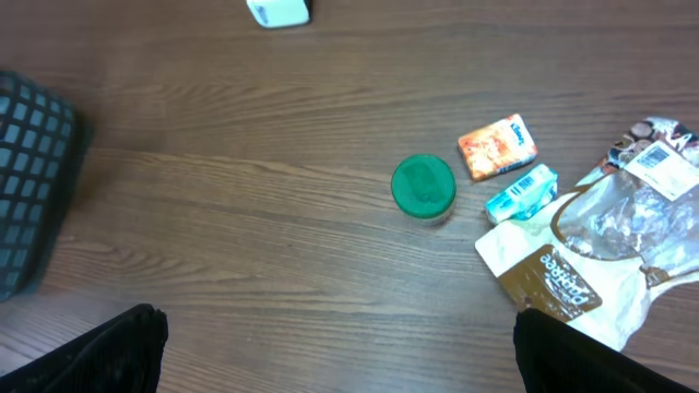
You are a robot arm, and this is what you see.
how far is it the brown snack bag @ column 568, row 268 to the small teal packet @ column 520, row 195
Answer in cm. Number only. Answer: 8.1
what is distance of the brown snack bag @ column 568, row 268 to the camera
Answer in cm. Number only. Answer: 33.4
